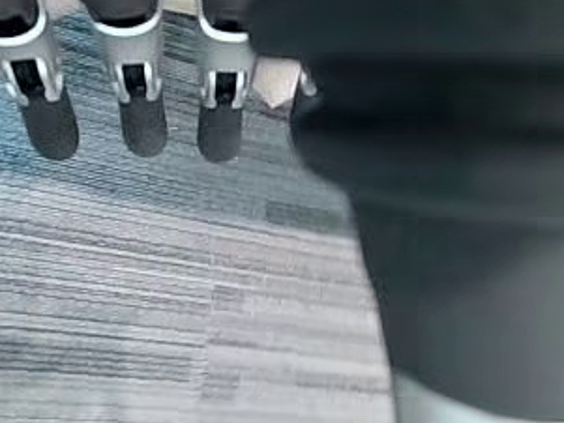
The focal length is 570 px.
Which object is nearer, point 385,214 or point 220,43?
point 385,214

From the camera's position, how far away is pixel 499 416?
0.066 m

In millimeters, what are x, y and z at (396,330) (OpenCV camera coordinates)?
(13, 14, 72)

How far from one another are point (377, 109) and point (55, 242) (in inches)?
20.45

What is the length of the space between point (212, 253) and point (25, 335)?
20.1cm

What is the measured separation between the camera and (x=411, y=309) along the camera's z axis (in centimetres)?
6.8

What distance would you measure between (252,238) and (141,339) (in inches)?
6.11

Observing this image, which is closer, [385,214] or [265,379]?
[385,214]

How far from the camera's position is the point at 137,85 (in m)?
0.165

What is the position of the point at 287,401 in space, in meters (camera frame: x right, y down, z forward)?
(0.004, 0.205, 0.623)

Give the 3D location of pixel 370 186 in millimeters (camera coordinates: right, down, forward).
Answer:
(9, -3, 63)

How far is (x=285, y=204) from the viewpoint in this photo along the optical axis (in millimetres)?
619

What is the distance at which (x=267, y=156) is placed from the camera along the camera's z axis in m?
0.608

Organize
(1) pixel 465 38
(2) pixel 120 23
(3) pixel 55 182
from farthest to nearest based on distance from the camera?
(3) pixel 55 182 > (2) pixel 120 23 > (1) pixel 465 38

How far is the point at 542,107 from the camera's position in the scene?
53mm

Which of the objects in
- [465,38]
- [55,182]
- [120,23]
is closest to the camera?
[465,38]

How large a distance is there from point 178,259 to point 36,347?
0.532 feet

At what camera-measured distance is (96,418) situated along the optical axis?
53.8cm

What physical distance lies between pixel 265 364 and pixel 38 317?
0.793ft

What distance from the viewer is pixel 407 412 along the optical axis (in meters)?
0.074

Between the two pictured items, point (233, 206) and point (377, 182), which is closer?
point (377, 182)

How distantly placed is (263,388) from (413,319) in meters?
0.571

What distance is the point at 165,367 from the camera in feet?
1.856
